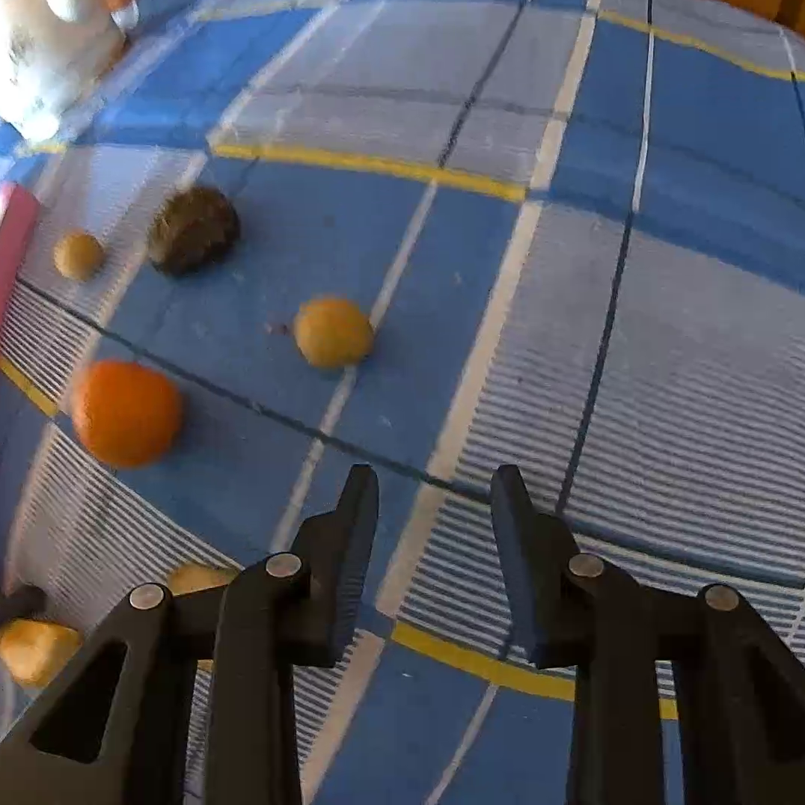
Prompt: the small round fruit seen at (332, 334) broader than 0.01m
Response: yes

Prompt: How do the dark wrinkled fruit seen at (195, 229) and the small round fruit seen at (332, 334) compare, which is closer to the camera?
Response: Pretty sure it's the small round fruit.

